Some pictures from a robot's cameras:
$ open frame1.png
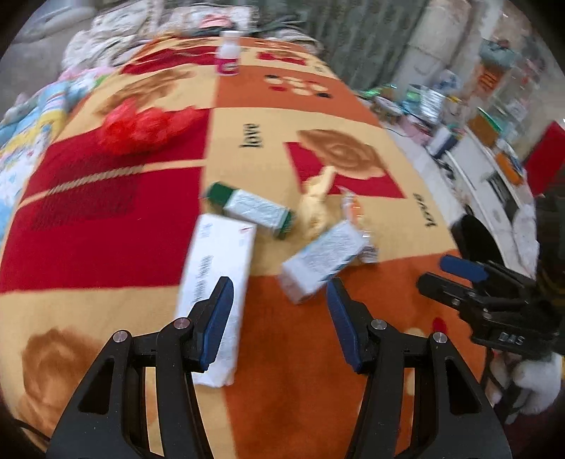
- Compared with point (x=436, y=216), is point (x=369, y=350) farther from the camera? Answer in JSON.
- {"value": false}
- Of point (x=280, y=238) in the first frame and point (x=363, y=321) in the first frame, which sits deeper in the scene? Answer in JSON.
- {"value": "point (x=280, y=238) in the first frame"}
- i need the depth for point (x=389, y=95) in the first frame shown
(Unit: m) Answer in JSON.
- {"value_m": 1.589}
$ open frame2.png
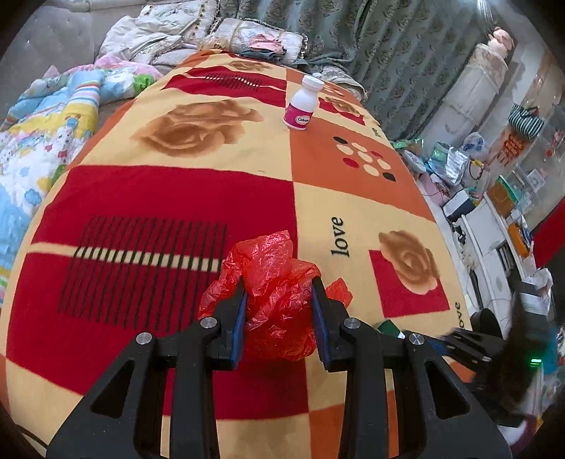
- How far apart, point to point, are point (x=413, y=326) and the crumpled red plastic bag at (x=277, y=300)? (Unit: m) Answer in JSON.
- {"value_m": 0.213}
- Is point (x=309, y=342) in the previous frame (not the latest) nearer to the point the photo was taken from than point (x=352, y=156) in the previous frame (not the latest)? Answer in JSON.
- {"value": true}
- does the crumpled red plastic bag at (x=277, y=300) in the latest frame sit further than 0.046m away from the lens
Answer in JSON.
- {"value": true}
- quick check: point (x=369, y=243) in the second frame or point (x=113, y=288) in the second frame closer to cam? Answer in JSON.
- {"value": "point (x=113, y=288) in the second frame"}
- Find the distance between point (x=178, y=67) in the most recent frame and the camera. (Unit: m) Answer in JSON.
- {"value_m": 0.453}
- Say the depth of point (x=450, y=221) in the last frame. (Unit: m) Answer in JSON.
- {"value_m": 1.512}
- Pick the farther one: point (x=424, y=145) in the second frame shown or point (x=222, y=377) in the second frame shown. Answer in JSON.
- {"value": "point (x=424, y=145) in the second frame shown"}
